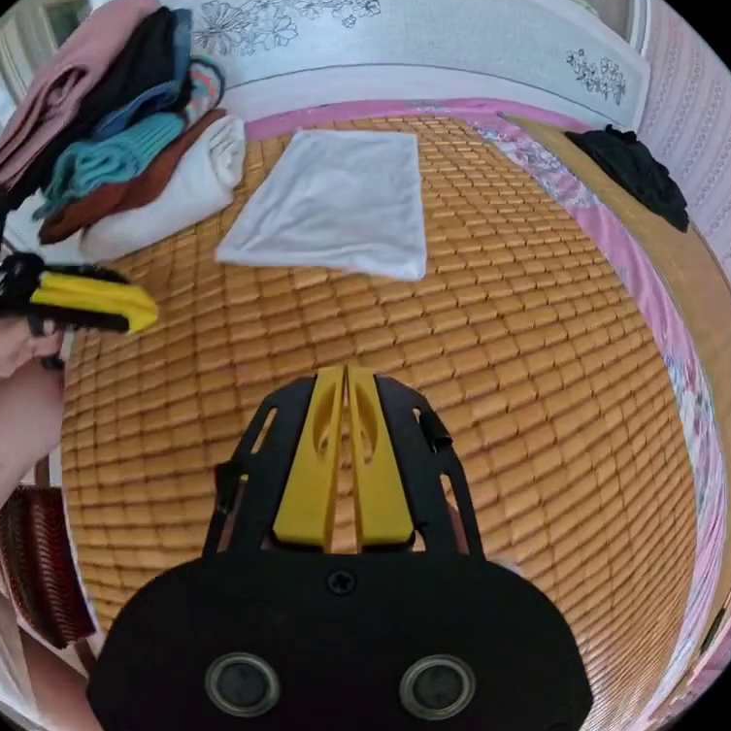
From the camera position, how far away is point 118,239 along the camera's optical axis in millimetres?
258

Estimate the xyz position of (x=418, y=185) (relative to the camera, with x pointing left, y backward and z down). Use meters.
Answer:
(-0.080, -0.338, -0.255)

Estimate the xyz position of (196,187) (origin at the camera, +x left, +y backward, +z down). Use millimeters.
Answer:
(204, -254, -222)

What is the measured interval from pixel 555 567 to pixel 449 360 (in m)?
0.23

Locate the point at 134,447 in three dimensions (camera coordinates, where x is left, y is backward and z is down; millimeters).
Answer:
(234, -208, 83)

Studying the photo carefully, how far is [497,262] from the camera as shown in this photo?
302mm

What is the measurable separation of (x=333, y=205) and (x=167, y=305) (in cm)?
24.0

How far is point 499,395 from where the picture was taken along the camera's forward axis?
240mm

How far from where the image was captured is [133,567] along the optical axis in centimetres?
16.3

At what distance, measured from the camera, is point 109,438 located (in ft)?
0.69

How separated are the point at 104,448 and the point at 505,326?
1.502 feet

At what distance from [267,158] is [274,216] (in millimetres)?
183

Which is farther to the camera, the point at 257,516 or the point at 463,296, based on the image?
the point at 463,296

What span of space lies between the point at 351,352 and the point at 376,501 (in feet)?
0.61

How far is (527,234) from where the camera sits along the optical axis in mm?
323

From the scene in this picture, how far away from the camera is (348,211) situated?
0.31 metres

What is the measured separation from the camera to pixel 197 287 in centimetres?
26.8

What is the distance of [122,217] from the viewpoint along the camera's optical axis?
240 mm

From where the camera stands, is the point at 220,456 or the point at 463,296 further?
the point at 463,296

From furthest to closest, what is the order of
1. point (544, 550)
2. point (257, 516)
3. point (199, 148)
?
point (199, 148) > point (544, 550) > point (257, 516)

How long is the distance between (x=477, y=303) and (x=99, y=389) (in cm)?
45.0

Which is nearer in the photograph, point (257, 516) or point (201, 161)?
point (257, 516)

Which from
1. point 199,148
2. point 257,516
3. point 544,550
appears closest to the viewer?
point 257,516
